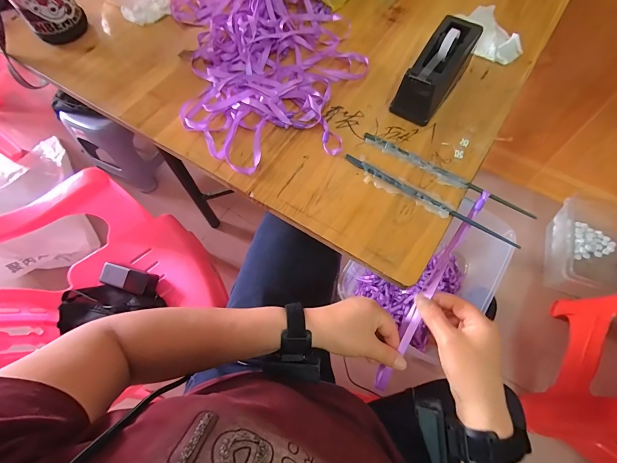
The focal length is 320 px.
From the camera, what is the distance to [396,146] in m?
0.444

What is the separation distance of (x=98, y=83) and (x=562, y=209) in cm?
133.7

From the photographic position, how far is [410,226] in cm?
40.0

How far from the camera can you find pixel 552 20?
0.560 meters

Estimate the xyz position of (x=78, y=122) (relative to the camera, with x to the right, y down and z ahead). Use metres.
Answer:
(-0.785, -0.373, 1.103)

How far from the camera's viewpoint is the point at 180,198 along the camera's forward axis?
4.354ft

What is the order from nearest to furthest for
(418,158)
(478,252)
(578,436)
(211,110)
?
(418,158)
(211,110)
(578,436)
(478,252)

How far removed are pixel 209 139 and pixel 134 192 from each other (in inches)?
39.87

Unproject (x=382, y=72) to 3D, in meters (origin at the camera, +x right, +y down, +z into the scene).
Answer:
(0.117, -0.253, 0.514)

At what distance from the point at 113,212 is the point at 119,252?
12.2 centimetres

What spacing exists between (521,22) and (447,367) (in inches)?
23.31

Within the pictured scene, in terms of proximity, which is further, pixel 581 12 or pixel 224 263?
pixel 224 263

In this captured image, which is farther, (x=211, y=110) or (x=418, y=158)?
(x=211, y=110)

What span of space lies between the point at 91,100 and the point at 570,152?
1.332 metres

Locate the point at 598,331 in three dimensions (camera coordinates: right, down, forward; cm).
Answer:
(74.4, 25.6, 83.0)

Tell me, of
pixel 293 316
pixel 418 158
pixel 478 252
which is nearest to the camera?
pixel 293 316

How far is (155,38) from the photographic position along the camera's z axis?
0.580 m

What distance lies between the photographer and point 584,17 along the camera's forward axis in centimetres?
78.5

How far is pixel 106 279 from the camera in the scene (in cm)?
82.5

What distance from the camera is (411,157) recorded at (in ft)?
1.437

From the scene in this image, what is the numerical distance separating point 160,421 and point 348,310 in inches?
8.82

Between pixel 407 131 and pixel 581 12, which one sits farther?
pixel 581 12

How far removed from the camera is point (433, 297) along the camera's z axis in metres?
0.397
